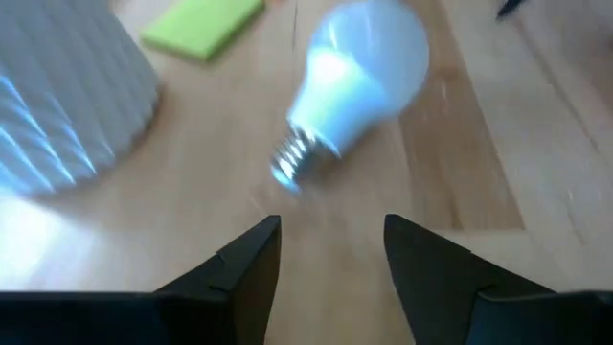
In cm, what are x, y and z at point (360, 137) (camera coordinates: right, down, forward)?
(2.6, -1.9, 15.6)

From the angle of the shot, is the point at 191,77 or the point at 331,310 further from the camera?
the point at 191,77

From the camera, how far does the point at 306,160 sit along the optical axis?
13.9 centimetres

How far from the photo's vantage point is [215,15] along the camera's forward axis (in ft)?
0.74

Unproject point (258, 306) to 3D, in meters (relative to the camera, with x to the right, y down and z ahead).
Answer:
(-0.012, 0.032, 0.075)

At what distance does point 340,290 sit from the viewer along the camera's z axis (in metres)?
0.12

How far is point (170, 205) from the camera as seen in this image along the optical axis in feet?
0.50

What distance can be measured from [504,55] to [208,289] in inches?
7.51

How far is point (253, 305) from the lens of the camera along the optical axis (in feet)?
0.23

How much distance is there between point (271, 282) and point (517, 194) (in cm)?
10.9

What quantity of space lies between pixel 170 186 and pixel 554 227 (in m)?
0.17

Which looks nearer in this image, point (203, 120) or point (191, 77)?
point (203, 120)

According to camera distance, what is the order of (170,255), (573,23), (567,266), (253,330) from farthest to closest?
1. (573,23)
2. (170,255)
3. (567,266)
4. (253,330)

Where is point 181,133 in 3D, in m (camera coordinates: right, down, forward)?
(-0.073, -0.024, 0.177)

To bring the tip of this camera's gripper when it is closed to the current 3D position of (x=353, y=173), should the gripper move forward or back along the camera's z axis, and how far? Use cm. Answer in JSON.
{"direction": "forward", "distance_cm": 3.7}

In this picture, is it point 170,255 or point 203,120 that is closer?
point 170,255

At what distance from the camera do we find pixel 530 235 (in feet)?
0.40

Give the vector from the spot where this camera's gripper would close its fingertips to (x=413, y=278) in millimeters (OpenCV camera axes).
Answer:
(18, 9, -26)

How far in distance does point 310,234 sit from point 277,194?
2.6cm

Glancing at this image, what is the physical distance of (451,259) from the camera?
71 millimetres

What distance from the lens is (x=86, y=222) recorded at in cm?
15.6

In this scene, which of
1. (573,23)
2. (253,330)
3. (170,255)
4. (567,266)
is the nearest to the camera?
(253,330)

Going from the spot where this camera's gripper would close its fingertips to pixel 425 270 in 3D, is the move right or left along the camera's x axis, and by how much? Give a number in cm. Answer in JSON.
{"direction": "right", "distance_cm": 1.9}

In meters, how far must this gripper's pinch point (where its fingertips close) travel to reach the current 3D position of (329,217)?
0.03

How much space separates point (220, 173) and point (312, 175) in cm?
4.8

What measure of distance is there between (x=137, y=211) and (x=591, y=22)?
0.870 feet

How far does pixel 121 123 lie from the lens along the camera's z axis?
17.2 centimetres
